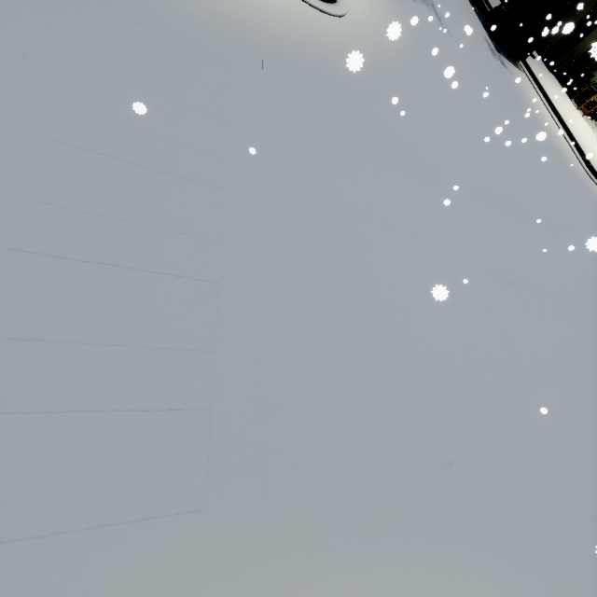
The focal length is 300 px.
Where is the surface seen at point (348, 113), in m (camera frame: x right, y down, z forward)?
(1.09, -4.03, 6.49)

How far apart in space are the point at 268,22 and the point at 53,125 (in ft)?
18.1

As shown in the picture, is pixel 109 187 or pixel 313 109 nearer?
pixel 109 187

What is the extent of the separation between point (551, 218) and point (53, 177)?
1292 cm

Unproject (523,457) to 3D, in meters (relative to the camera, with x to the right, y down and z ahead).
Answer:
(3.55, 2.50, 4.70)

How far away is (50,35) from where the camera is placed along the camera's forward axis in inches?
150

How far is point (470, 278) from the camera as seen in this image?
608cm

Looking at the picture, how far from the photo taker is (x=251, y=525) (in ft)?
8.85

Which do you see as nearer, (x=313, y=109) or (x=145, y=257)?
(x=145, y=257)

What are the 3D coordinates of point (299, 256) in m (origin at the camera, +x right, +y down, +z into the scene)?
(0.02, -0.59, 4.24)

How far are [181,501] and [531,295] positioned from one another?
808 centimetres

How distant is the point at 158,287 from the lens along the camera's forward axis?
3160 millimetres

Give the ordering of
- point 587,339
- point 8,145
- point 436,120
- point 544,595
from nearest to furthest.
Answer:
point 8,145 < point 544,595 < point 587,339 < point 436,120

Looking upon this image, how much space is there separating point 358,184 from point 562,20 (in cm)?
2091

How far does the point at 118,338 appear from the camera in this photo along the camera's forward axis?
2811 millimetres

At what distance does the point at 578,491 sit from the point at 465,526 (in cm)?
294

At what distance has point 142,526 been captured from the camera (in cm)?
237

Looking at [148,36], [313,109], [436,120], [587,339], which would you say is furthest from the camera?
[436,120]

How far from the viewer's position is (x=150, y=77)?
4.29 meters

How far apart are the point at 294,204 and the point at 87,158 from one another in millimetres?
2635

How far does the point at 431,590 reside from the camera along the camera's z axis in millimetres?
3199

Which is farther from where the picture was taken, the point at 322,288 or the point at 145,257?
the point at 322,288

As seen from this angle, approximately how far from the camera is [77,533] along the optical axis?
2193 mm
